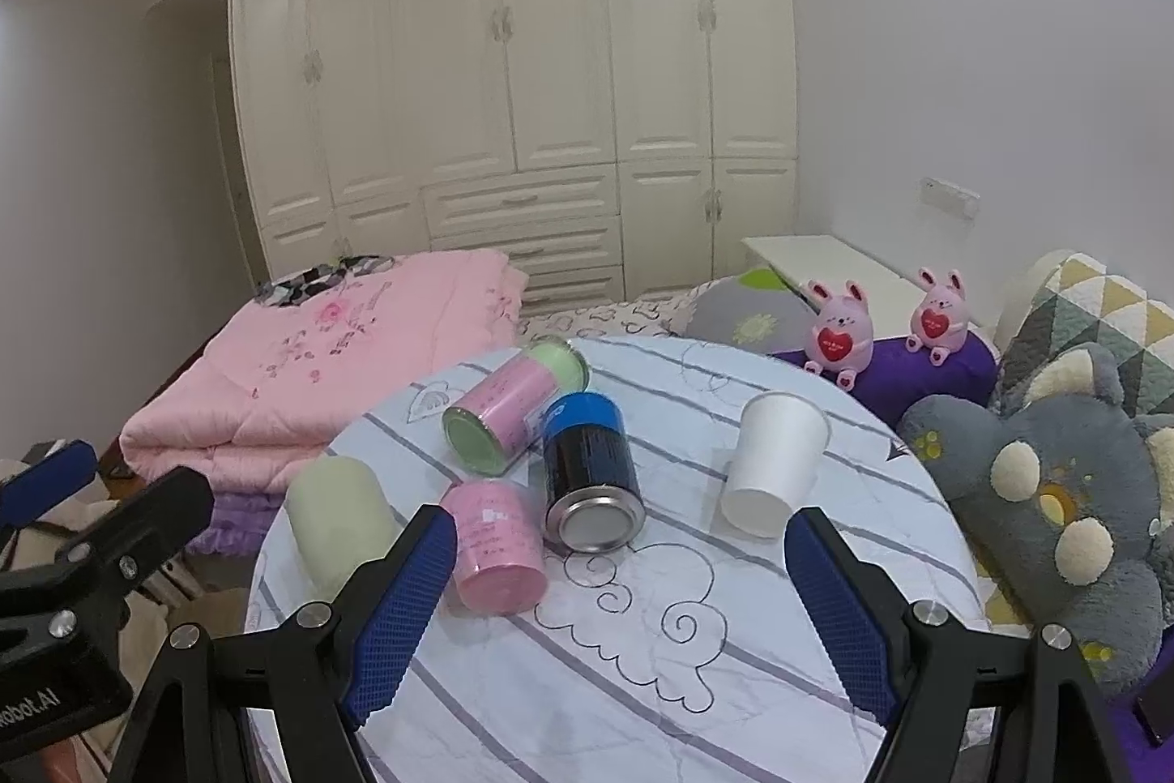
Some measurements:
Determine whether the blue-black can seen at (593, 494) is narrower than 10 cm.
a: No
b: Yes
b: Yes
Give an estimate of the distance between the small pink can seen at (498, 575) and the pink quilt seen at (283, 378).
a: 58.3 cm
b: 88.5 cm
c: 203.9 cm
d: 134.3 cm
b: 88.5 cm
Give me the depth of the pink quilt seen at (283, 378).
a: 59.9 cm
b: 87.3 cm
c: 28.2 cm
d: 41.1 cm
b: 87.3 cm
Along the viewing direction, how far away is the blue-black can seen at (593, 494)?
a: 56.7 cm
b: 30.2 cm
b: 30.2 cm
